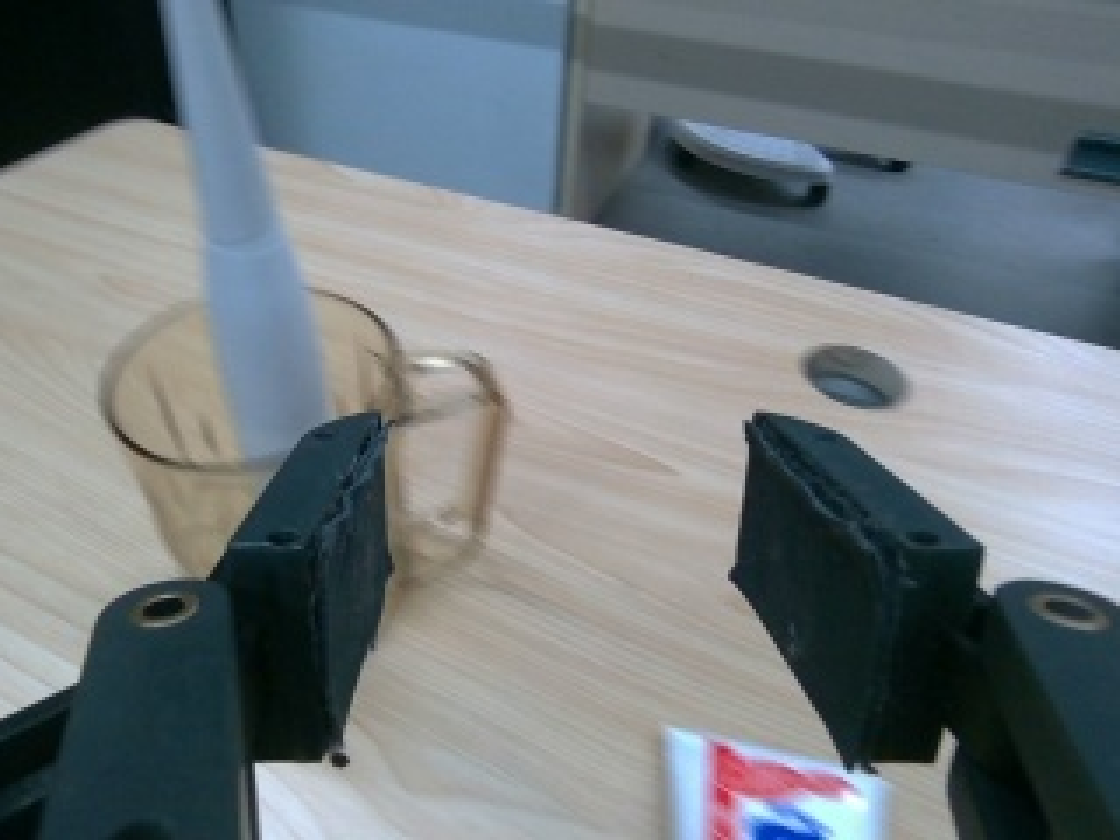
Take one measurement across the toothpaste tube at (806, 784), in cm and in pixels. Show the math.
Actual span ≈ 6.2 cm
Edge pixels: (670, 784), (887, 784)
Apparent span = 887 - 670 = 217 px
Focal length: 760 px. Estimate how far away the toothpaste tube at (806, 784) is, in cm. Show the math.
Depth = focal length · actual span / apparent span = 760 · 6.2 / 217 = 21.7 cm
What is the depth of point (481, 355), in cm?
37.2
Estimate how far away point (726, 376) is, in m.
0.368
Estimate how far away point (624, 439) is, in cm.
33.3
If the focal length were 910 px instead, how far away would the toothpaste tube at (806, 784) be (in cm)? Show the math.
Depth = focal length · actual span / apparent span = 910 · 6.2 / 217 = 26.0 cm
